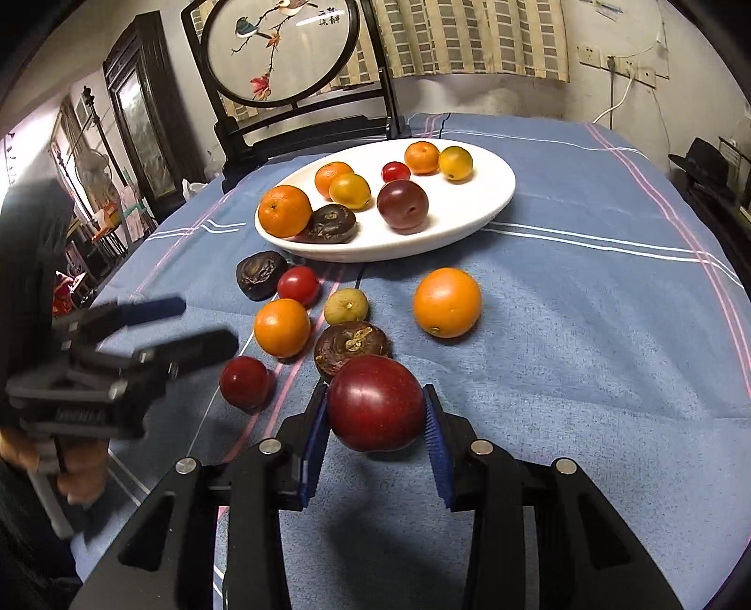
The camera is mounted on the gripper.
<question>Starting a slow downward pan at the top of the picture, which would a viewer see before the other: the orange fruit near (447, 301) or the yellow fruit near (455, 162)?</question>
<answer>the yellow fruit</answer>
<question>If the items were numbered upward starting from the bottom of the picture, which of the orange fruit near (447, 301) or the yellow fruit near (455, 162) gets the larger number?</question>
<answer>the yellow fruit</answer>
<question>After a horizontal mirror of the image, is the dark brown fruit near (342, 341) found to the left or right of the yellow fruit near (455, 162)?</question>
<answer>right</answer>
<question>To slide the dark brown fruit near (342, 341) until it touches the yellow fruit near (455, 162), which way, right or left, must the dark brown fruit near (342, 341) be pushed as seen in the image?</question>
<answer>right</answer>
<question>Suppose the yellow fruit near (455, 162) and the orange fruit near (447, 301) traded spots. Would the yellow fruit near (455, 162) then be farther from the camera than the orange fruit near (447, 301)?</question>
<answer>no</answer>
